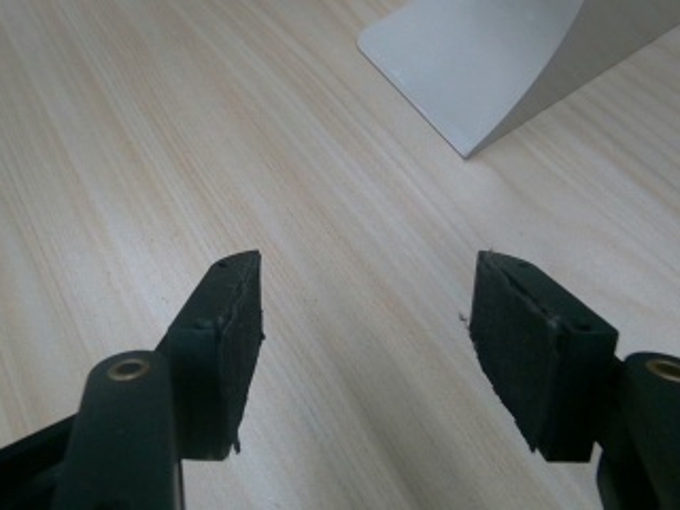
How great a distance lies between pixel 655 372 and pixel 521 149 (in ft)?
0.461

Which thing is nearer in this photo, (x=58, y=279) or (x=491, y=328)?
(x=491, y=328)

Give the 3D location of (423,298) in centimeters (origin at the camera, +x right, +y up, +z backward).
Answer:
(3.1, -1.6, -17.1)

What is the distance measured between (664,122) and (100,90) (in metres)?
0.251

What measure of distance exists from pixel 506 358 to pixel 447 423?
3.13 inches

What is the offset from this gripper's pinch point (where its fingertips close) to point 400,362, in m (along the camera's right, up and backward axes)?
(0.016, -0.031, -0.051)

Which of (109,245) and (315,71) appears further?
(315,71)

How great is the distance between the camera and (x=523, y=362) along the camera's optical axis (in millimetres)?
79

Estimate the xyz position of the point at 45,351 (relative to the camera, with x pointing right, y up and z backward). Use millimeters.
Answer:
(-114, -38, -175)

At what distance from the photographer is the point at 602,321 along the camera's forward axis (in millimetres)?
71

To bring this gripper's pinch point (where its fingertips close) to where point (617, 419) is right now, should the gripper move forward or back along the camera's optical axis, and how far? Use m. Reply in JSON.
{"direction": "back", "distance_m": 0.045}

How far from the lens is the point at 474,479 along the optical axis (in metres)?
0.148

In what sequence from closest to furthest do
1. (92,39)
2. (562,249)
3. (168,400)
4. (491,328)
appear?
(168,400)
(491,328)
(562,249)
(92,39)

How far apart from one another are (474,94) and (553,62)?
0.042 m

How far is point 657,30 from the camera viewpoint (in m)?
0.199

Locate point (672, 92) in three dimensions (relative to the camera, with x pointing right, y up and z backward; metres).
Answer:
(0.138, 0.067, -0.194)

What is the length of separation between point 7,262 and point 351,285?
0.147 meters

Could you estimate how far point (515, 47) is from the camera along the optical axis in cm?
20.8

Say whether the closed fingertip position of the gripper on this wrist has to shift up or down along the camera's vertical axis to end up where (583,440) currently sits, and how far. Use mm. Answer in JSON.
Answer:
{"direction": "down", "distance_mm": 23}

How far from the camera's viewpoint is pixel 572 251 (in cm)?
17.3

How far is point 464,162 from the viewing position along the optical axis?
19.0cm

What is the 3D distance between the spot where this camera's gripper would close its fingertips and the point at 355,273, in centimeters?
6.4

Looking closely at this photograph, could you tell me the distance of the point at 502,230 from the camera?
0.584ft

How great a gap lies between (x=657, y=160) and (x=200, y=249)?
0.603 feet

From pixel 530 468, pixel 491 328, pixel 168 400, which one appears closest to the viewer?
pixel 168 400

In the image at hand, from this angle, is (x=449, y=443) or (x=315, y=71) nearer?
(x=449, y=443)

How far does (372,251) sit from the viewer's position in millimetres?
179
